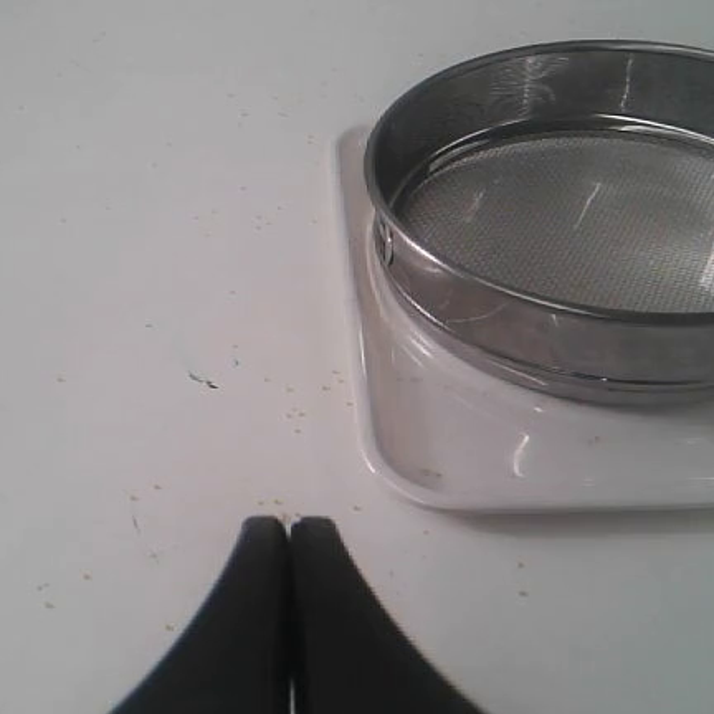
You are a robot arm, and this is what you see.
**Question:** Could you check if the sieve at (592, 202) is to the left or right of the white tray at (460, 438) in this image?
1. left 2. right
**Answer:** 2

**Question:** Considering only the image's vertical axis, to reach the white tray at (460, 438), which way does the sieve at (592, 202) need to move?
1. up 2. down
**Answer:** 2

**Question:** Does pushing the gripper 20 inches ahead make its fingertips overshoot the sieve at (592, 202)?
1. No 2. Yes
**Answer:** 2

